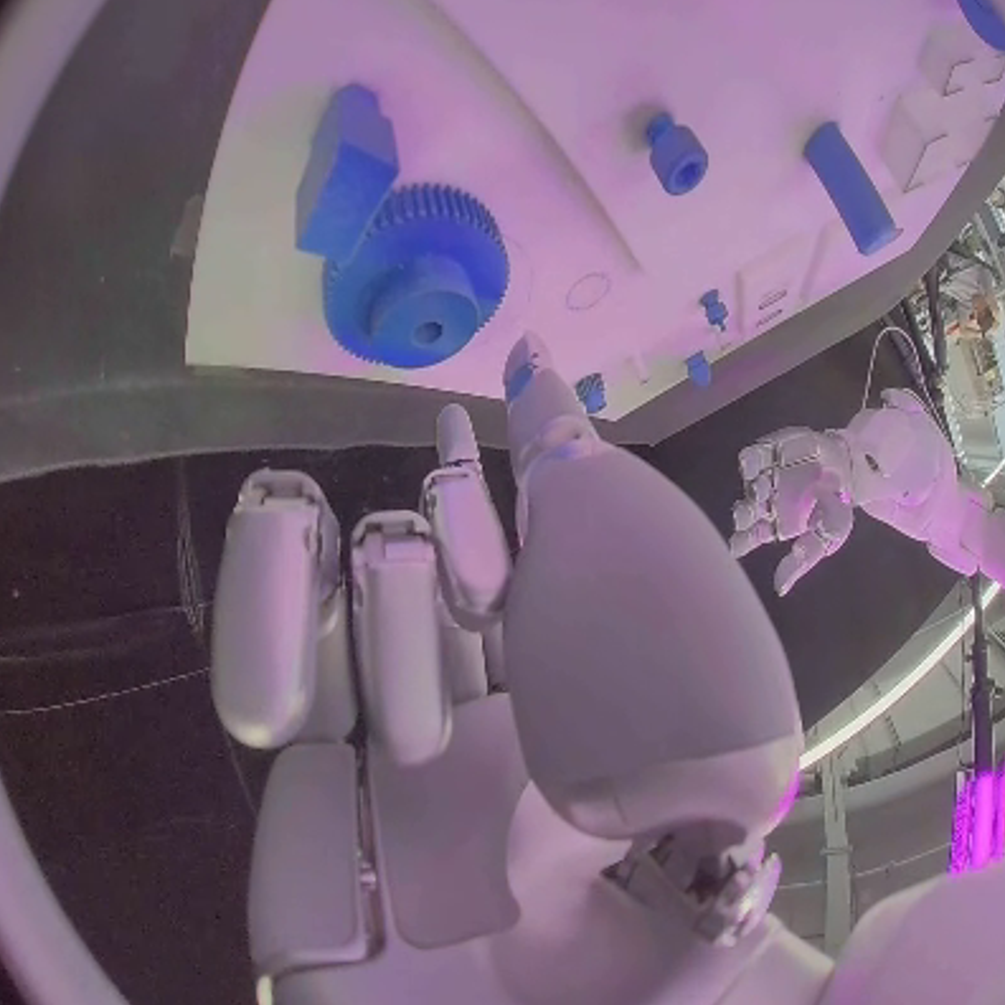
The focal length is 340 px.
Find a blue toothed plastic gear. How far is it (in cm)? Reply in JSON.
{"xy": [430, 265], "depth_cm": 8.4}
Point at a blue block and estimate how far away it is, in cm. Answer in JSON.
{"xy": [354, 163], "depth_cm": 4.2}
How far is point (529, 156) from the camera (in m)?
0.079
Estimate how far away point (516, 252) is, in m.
0.113
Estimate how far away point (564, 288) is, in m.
0.143
